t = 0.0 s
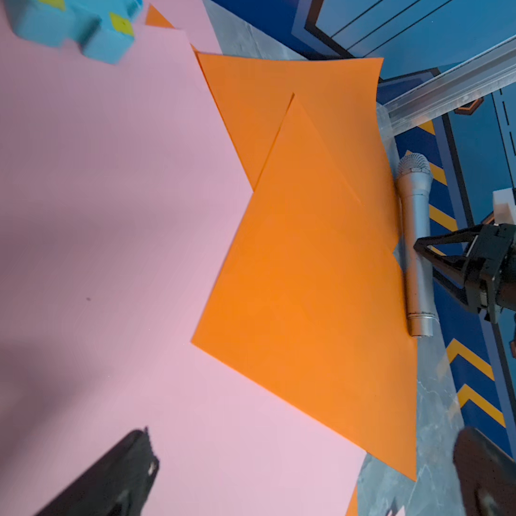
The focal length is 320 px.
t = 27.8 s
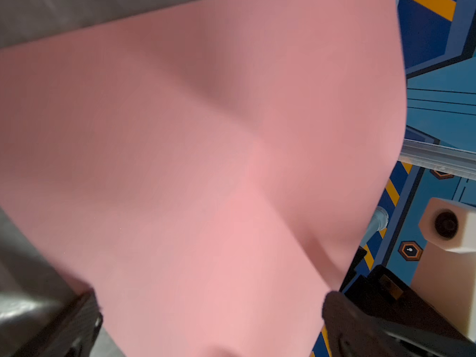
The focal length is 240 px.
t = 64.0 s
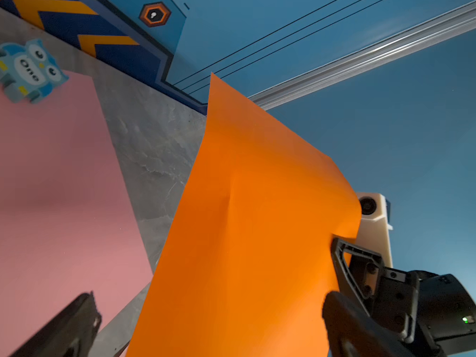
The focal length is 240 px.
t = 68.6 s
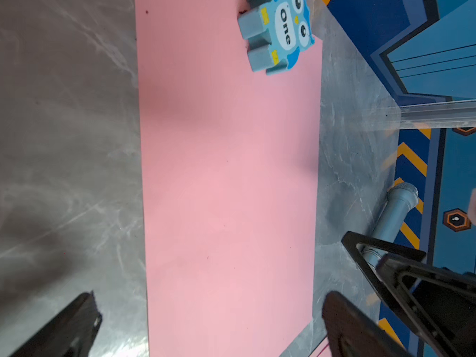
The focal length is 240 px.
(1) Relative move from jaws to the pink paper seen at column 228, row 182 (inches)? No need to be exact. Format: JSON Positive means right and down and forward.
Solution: {"right_in": 0, "down_in": 0, "forward_in": 3}
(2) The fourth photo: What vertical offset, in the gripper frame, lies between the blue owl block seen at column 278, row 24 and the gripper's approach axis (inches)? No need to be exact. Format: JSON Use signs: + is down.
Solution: {"down_in": -4}
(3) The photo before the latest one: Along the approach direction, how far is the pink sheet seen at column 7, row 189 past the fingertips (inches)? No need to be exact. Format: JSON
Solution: {"value_in": 5}
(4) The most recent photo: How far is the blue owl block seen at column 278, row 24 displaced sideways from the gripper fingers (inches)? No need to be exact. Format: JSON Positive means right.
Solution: {"right_in": 2}
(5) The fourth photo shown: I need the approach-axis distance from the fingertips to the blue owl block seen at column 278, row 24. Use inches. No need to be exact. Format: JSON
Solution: {"value_in": 5}
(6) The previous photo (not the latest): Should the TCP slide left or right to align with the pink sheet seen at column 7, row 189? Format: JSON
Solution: {"value": "left"}
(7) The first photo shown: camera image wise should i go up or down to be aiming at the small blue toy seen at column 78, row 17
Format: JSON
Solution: {"value": "up"}
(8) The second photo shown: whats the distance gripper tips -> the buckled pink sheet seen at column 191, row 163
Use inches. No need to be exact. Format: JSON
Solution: {"value_in": 2}
